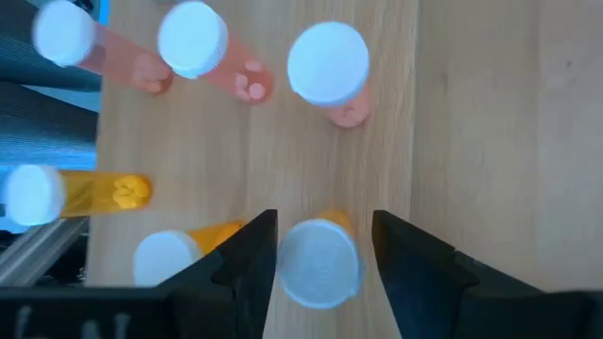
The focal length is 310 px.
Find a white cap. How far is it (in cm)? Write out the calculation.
Position in the image: (63, 31)
Endpoints: (35, 18), (93, 47)
Apparent span = √((93 − 35)² + (47 − 18)²) = 65 px
Physical span ≈ 2.6 cm
Distance from the camera = focal length × physical span ÷ apparent span = 310 × 2.6 ÷ 65 = 12.4 cm
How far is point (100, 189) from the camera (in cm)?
15.3
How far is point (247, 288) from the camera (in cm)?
6.4
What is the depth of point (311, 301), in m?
0.090
